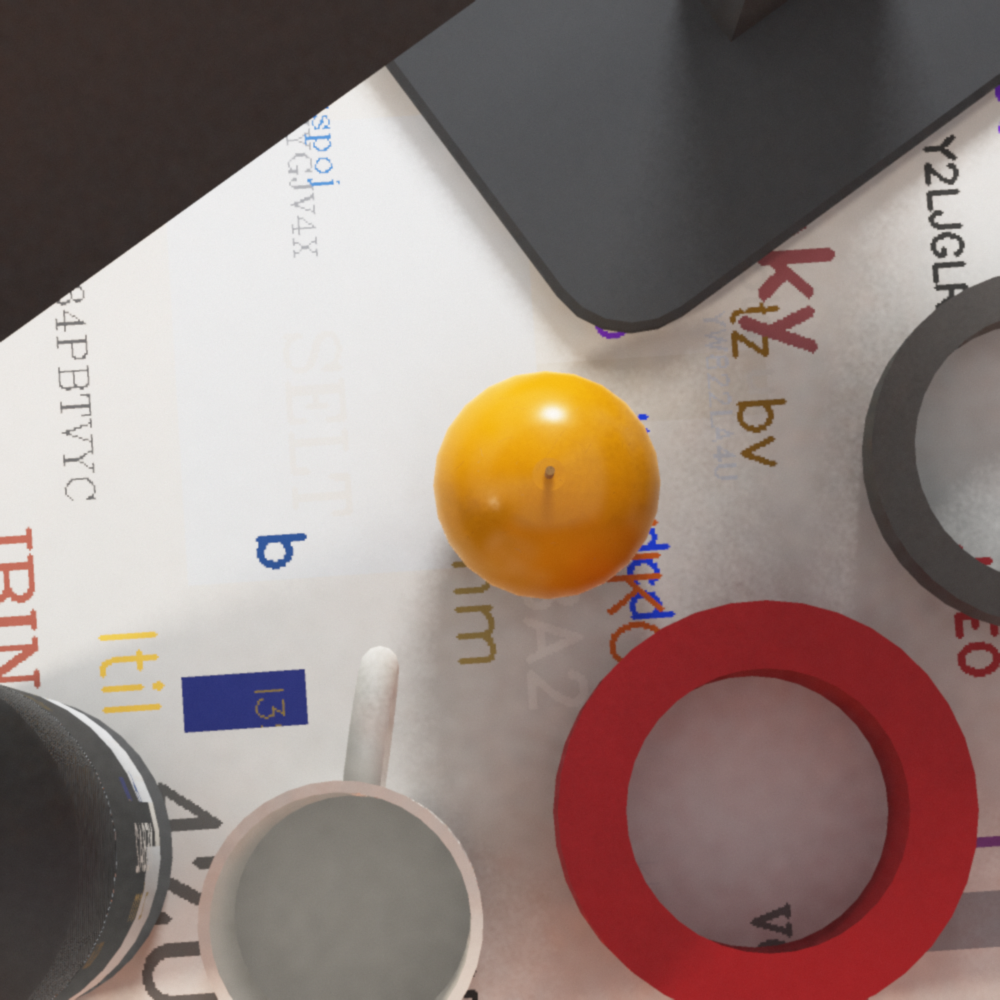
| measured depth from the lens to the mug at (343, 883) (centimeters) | 94.9 |
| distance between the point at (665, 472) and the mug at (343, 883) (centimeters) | 14.7 |
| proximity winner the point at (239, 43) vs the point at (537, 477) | point at (239, 43) |
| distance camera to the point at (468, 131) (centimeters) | 96.4 |
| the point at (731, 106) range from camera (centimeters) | 96.5 |
